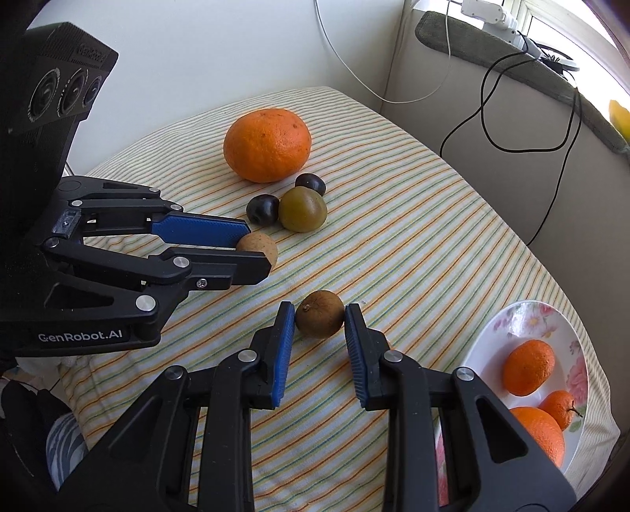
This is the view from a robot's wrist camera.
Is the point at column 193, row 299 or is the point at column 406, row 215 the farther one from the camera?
point at column 406, row 215
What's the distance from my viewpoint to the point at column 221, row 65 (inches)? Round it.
10
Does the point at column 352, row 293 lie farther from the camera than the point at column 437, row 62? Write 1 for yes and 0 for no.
0
